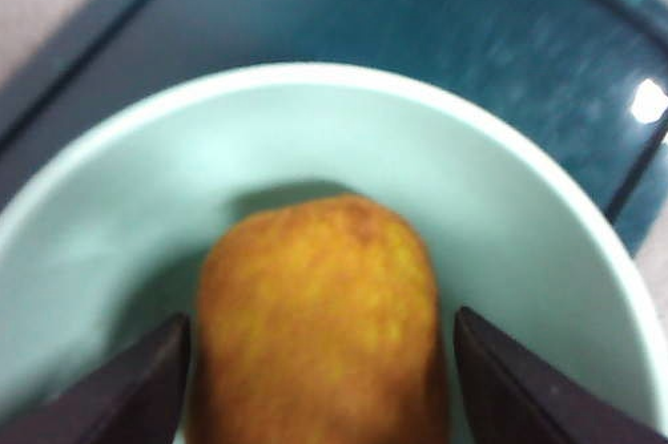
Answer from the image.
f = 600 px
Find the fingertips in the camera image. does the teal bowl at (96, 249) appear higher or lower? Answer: higher
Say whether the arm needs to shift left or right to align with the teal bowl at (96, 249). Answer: left
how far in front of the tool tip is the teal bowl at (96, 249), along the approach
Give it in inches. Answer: 0.3
